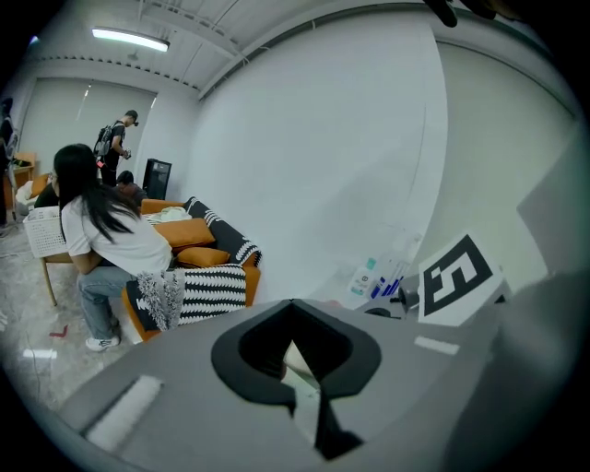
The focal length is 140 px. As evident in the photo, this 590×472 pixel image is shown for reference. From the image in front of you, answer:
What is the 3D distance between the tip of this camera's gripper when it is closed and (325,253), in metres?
0.485

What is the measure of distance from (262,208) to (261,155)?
36.3cm

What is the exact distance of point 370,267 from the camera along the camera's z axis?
0.376 m

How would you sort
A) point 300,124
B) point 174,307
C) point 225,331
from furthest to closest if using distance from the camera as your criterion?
point 300,124
point 174,307
point 225,331

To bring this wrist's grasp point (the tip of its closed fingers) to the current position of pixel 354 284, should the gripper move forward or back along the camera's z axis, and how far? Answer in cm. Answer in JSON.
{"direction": "forward", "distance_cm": 28.3}

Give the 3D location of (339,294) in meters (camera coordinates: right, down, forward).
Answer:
(0.140, 0.180, 0.376)

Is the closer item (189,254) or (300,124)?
(300,124)

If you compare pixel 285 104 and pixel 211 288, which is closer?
pixel 211 288

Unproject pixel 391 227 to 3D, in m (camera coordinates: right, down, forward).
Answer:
(0.348, -0.020, 0.426)

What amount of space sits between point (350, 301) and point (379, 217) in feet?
1.010

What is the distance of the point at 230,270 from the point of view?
647 mm

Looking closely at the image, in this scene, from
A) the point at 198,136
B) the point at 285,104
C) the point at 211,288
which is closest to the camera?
the point at 211,288

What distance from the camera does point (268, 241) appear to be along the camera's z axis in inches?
30.54

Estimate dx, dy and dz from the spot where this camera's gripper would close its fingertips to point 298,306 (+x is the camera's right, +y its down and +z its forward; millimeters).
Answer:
(-3, -1, -17)

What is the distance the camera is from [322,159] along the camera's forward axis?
0.581 metres

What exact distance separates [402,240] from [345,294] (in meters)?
0.272

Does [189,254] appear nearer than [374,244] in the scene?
No

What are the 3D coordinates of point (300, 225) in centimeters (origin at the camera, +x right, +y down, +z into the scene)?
(3.9, -3.6, 65.0)

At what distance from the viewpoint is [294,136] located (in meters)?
0.673

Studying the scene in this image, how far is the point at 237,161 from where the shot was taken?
0.998m

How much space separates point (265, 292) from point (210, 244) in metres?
0.530

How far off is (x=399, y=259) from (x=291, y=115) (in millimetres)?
904

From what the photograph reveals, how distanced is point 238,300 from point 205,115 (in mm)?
3013

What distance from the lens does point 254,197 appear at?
852 millimetres

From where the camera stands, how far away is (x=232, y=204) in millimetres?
1014

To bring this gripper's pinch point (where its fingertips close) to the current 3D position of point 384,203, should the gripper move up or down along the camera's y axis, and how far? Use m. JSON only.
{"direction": "up", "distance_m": 0.160}

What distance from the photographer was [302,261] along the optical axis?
641mm
